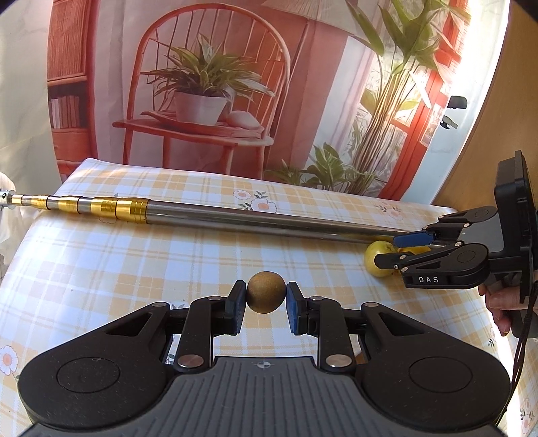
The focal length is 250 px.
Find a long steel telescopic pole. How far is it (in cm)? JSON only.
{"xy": [235, 219], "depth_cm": 28.8}
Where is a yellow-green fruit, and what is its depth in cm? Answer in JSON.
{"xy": [370, 256], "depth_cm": 28.6}
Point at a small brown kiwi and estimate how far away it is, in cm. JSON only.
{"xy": [265, 292], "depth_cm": 12.6}
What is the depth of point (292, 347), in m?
0.205
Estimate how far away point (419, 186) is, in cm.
74.4
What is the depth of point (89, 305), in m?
0.181
